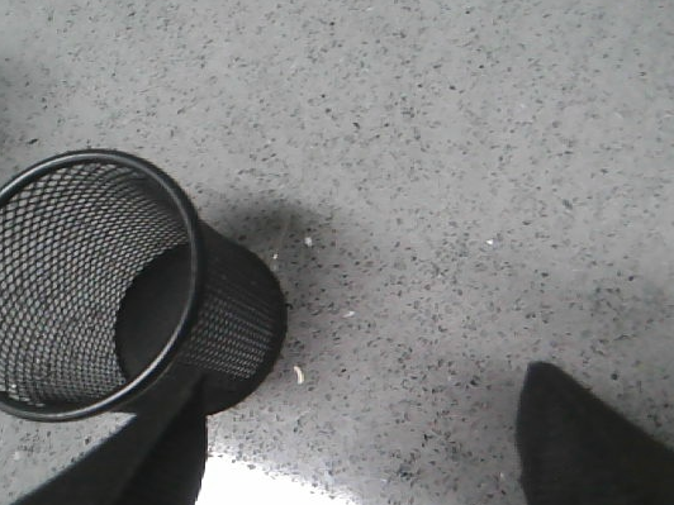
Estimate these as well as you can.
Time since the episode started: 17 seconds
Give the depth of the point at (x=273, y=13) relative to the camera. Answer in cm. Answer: 33.3 cm
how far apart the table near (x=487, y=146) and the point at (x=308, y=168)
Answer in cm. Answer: 8.6 cm
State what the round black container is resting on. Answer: on the speckled grey surface
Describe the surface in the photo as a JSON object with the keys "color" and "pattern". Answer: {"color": "grey", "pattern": "speckled"}
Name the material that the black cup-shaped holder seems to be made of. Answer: metal mesh
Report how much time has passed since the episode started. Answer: 17 seconds have passed since the episode started.
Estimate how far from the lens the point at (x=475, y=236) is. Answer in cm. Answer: 27.5 cm
